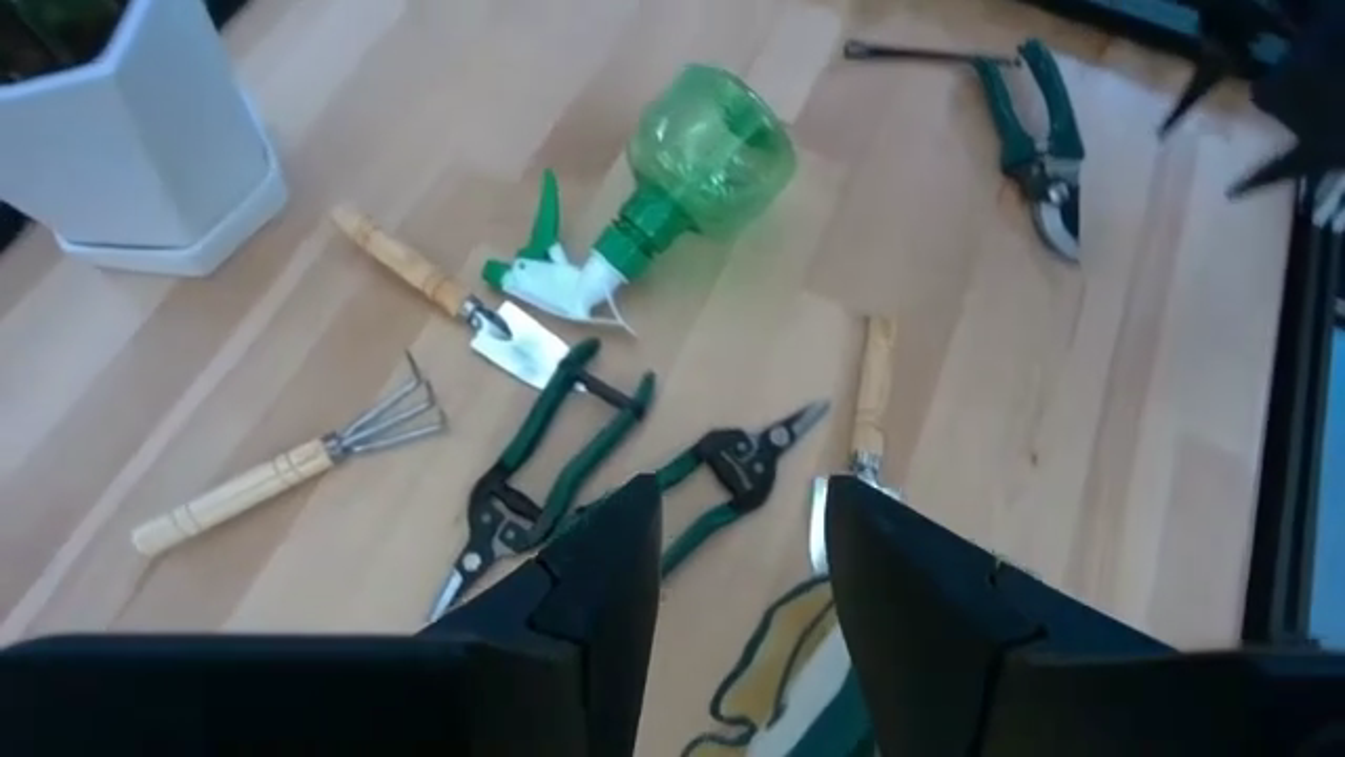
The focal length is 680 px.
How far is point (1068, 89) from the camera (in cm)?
48.2
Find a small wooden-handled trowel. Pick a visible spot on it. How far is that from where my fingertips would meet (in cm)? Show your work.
Where the fingertips would meet: at (741, 504), depth: about 11.0 cm
Small wooden-handled trowel: at (431, 284), depth: about 37.9 cm
Forward = object depth - fingertip depth = 37.9 - 11.0 = 26.9 cm
Right of the fingertips: about -14.8 cm
Down from the fingertips: about -7.5 cm
Total distance = sqrt(forward^2 + right^2 + down^2) = sqrt(26.9^2 + (-14.8)^2 + (-7.5)^2) = 31.6 cm
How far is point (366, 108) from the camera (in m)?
0.442
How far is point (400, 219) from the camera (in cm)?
41.3
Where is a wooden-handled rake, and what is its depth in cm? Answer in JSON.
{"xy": [284, 474], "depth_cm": 34.0}
